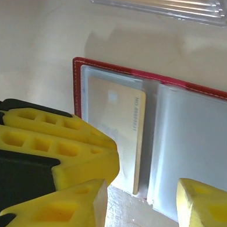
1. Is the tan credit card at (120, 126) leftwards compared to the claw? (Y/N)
Y
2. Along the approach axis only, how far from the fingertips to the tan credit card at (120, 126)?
75 millimetres
